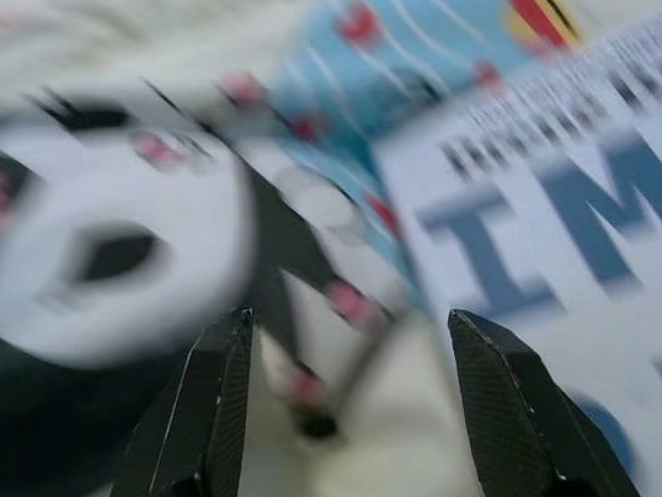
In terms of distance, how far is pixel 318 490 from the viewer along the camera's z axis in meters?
0.12

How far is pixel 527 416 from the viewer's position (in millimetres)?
76

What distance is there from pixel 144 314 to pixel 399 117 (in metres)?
0.10

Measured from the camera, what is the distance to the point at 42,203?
130mm

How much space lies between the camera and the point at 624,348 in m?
0.12

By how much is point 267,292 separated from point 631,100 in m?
0.12

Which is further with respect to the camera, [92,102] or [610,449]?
[92,102]

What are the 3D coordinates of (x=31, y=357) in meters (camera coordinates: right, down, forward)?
(-0.068, 0.025, 0.110)

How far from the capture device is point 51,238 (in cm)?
12.5

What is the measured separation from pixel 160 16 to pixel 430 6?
122 millimetres

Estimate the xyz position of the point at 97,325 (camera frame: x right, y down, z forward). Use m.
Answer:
(-0.054, 0.018, 0.114)

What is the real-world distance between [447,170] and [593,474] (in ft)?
0.32

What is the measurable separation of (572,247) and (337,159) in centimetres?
7.1

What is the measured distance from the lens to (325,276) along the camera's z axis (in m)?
0.13

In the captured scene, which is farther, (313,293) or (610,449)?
(313,293)

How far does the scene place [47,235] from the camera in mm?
126

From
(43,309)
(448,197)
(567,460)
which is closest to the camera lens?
(567,460)

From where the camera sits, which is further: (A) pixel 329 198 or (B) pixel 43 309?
(A) pixel 329 198

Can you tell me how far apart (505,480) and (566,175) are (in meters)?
0.09

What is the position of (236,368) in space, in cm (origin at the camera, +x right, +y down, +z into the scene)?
(-1.7, 2.2, 9.1)

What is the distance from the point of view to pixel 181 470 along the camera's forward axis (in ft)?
0.21

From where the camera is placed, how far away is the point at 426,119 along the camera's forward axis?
159 mm

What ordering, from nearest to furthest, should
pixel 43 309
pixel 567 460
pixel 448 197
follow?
pixel 567 460
pixel 43 309
pixel 448 197
